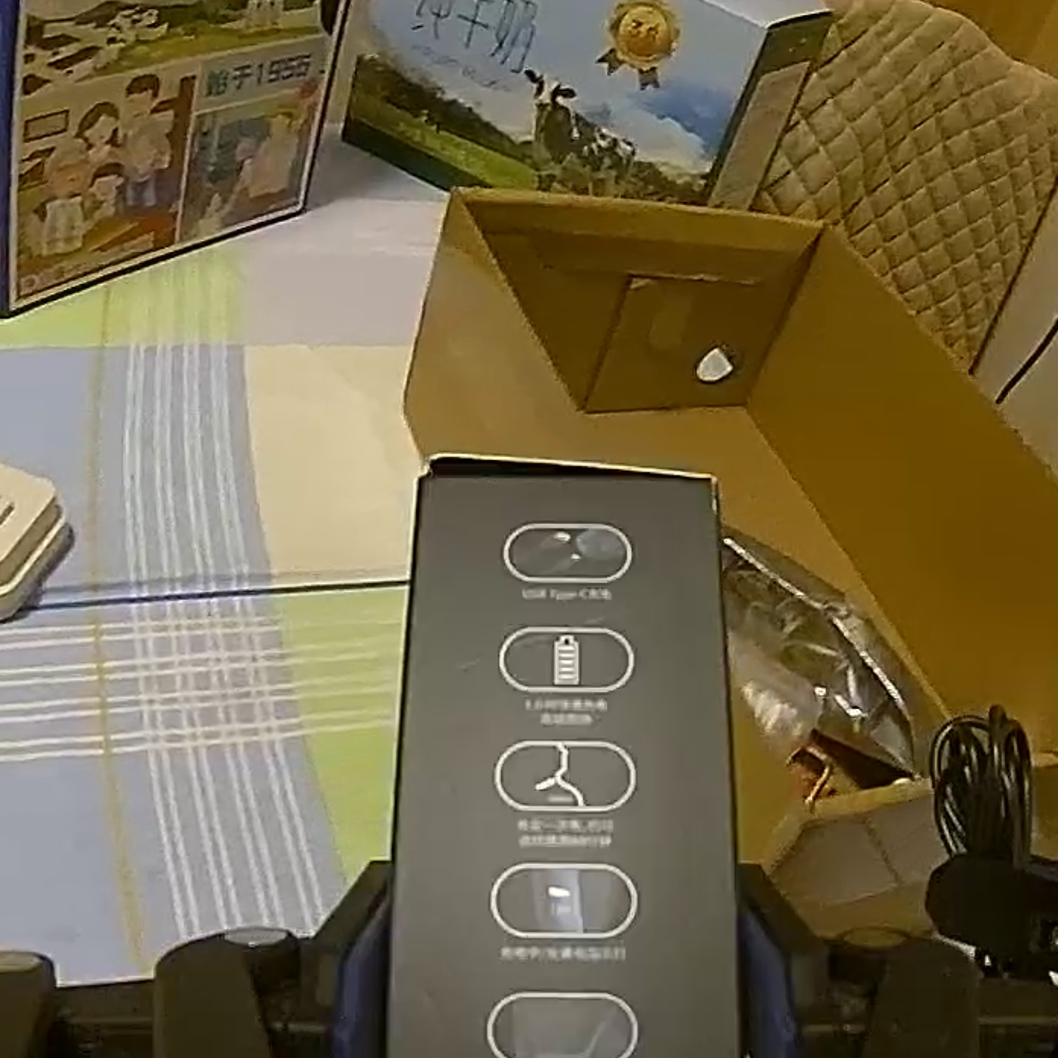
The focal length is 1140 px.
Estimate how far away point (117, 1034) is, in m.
0.091
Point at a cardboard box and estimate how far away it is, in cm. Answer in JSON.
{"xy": [580, 327], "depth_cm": 56.5}
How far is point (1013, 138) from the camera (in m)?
0.918
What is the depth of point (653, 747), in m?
0.139
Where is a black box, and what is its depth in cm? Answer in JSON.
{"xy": [563, 1054], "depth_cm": 12.0}
